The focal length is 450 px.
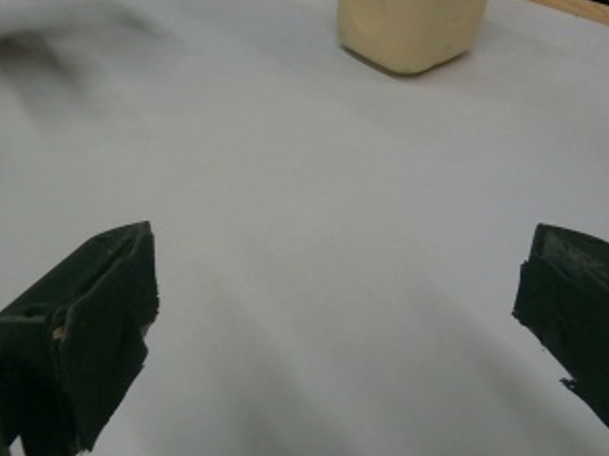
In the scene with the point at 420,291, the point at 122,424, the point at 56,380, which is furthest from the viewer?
the point at 420,291

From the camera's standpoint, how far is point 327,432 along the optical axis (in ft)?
0.494

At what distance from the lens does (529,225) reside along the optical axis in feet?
0.701

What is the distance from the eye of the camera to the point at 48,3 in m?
0.411

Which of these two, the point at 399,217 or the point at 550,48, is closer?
the point at 399,217

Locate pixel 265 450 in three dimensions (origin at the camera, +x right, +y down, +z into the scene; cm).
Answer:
(-1.3, 7.3, 14.7)

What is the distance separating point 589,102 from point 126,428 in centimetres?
31.3

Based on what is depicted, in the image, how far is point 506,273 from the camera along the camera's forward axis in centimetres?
19.5

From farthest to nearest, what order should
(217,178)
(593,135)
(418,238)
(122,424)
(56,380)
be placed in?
(593,135) > (217,178) > (418,238) > (122,424) > (56,380)

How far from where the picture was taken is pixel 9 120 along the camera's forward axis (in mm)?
280

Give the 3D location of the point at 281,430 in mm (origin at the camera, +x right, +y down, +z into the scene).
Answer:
(-8, 68, 151)

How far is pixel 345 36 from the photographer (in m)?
0.320

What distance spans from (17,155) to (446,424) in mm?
261

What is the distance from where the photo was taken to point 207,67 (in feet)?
1.061

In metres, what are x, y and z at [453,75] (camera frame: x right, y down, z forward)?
(0.103, -0.106, 0.311)

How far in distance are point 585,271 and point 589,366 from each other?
0.054 ft

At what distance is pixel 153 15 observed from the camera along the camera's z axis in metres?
0.388

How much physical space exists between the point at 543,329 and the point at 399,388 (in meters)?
0.084

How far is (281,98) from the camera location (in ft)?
0.962

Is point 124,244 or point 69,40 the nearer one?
point 124,244

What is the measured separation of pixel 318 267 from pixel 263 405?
6.4cm

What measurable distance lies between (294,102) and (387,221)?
117 millimetres

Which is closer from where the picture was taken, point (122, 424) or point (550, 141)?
point (122, 424)
